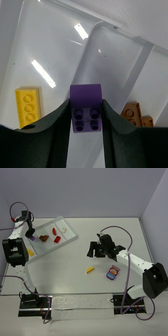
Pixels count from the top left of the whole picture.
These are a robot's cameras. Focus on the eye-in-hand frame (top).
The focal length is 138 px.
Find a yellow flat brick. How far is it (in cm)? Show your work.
Position in the image: (27, 106)
Endpoints: (17, 108), (40, 106)
Span in the image = √((40 − 17)² + (108 − 106)²) = 23 px
Actual span ≈ 3.4 cm
Depth = focal length × actual span / span in the image = 138 × 3.4 / 23 = 20.4 cm
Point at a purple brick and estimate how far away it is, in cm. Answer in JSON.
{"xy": [85, 109], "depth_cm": 13.5}
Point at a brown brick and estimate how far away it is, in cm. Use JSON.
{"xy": [136, 113], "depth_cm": 21.3}
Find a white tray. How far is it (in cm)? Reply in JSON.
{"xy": [9, 52], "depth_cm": 19.2}
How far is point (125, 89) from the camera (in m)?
0.21
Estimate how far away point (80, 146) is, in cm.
24.3
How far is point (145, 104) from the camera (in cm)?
22.3
